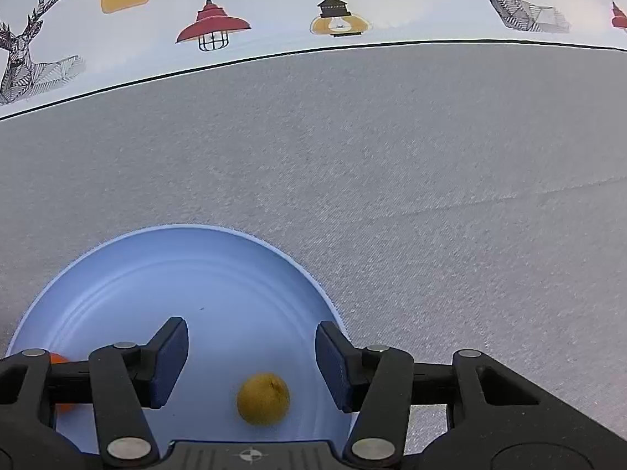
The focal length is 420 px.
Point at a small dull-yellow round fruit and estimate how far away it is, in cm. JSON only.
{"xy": [262, 397], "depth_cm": 18.8}
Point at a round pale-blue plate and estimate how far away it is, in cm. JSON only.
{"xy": [123, 287], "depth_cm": 25.0}
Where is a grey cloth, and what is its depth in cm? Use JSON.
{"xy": [422, 204], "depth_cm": 26.5}
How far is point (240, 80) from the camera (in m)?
0.368
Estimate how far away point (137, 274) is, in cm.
25.2
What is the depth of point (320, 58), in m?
0.371
